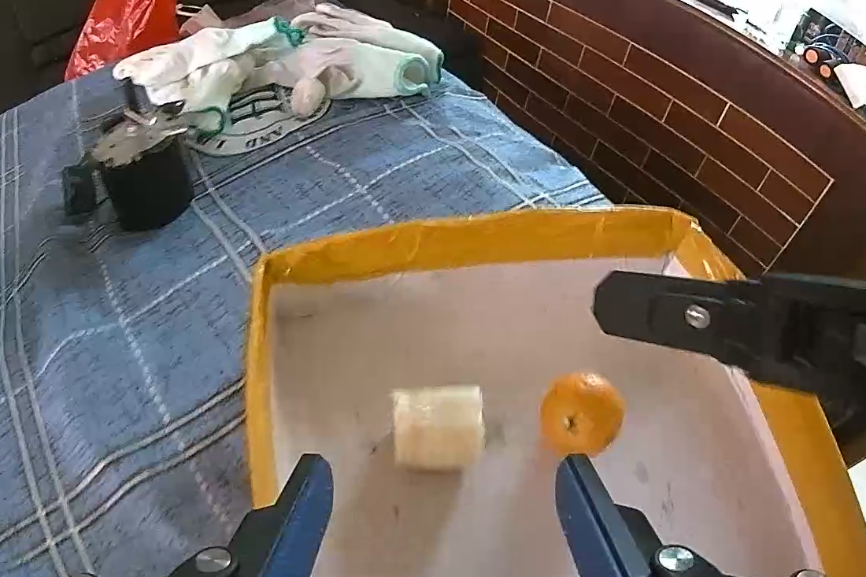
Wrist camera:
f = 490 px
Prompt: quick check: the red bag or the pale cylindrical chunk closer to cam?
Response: pale cylindrical chunk

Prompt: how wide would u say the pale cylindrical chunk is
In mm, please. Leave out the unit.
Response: 33

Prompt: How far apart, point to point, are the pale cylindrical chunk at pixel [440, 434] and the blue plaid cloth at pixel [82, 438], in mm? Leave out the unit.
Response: 166

